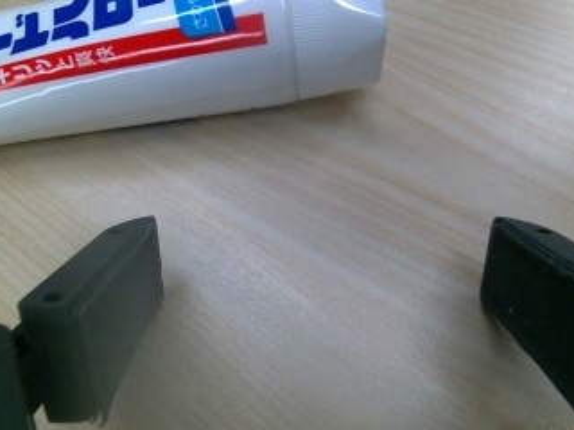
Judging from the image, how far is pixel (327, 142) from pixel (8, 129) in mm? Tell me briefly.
Around 95 mm.
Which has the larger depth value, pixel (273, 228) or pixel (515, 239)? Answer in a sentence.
Pixel (273, 228) is further away.
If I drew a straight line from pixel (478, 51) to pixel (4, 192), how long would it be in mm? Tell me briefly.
Around 169 mm.
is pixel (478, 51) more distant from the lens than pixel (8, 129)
yes
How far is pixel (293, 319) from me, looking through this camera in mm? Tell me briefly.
Around 99 mm.
